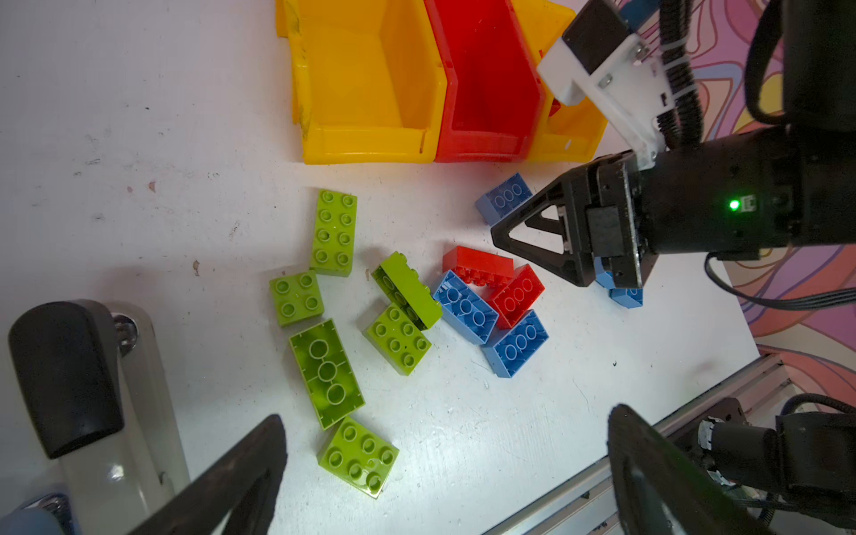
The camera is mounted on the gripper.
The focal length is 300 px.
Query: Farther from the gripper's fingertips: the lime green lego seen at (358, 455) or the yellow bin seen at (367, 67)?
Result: The yellow bin.
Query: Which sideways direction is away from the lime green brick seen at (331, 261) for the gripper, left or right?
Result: Right.
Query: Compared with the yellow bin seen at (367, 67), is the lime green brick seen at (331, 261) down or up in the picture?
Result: Down.
